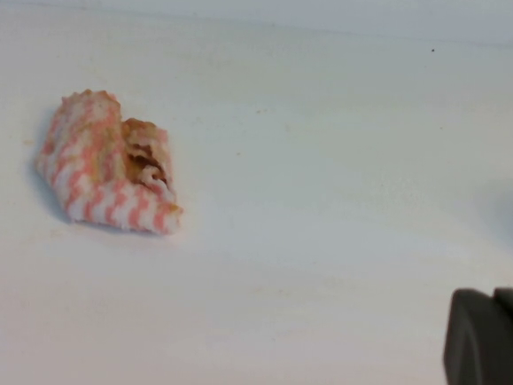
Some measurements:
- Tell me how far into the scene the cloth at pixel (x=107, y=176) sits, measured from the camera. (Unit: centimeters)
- Its depth is about 33.6 centimeters.
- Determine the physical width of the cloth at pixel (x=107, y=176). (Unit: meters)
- I'd say 0.090 meters.
